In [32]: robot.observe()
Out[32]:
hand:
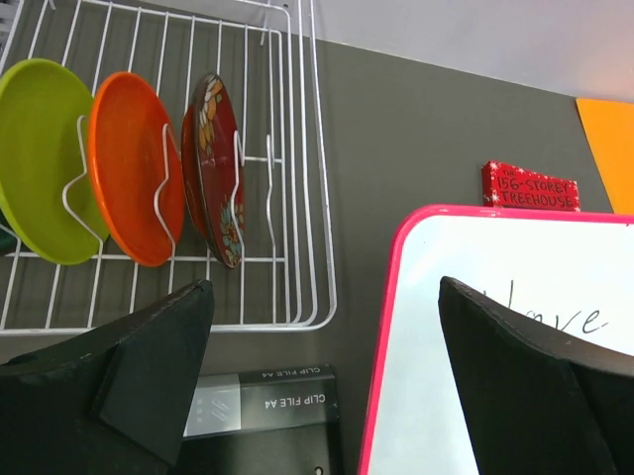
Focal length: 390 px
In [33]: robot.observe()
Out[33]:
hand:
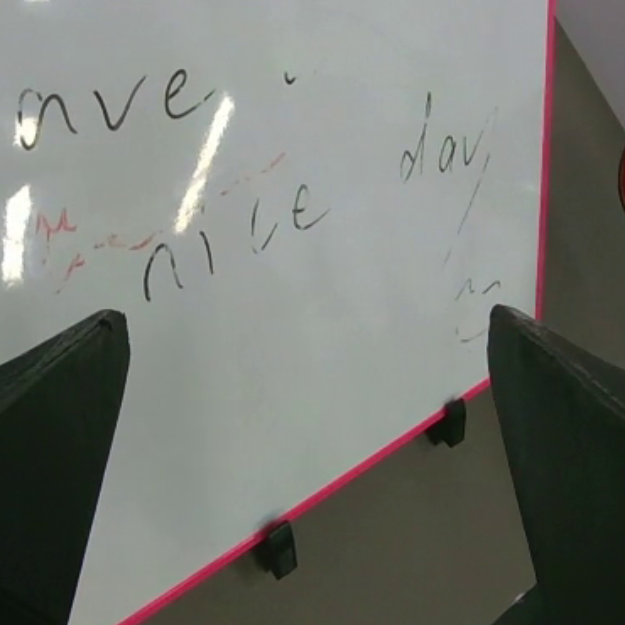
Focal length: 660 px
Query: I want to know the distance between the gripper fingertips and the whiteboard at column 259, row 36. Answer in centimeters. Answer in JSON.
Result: {"estimate_cm": 15.4}
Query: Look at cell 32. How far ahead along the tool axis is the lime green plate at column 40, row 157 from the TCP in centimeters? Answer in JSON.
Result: {"estimate_cm": 13.4}
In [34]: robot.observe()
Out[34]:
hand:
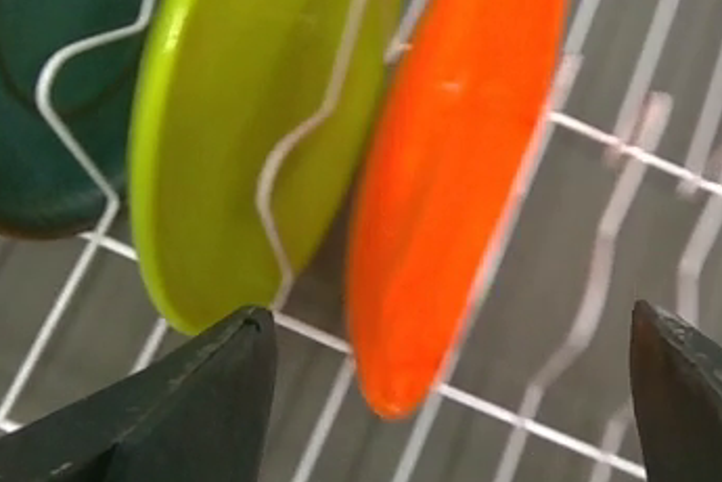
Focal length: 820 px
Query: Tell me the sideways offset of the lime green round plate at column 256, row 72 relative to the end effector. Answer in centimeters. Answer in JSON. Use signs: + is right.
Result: {"right_cm": -5.0}
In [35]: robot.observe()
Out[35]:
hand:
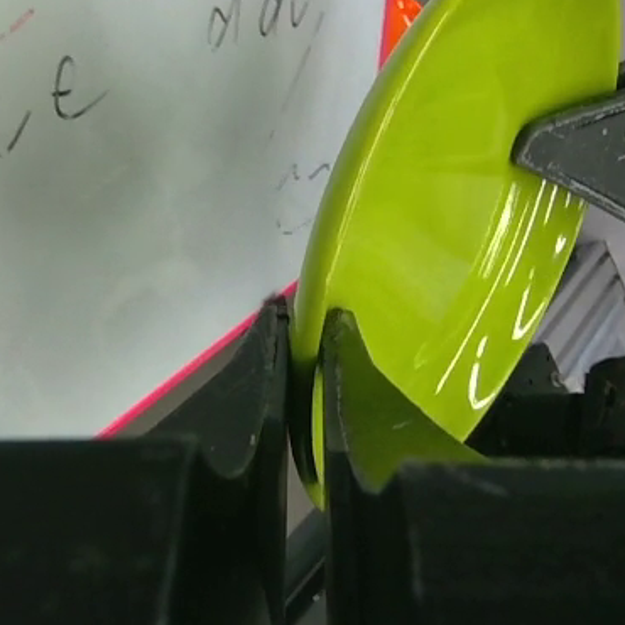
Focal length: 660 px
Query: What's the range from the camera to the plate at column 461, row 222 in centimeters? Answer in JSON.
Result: {"estimate_cm": 19.7}
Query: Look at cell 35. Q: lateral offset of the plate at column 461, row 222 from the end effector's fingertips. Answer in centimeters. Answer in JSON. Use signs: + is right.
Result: {"right_cm": 4.7}
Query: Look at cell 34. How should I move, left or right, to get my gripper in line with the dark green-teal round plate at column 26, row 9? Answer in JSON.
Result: {"estimate": "left"}
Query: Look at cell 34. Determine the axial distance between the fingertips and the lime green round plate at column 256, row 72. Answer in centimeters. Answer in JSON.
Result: {"estimate_cm": 8.4}
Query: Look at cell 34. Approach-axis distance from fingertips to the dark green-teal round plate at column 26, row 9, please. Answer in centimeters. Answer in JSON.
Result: {"estimate_cm": 9.5}
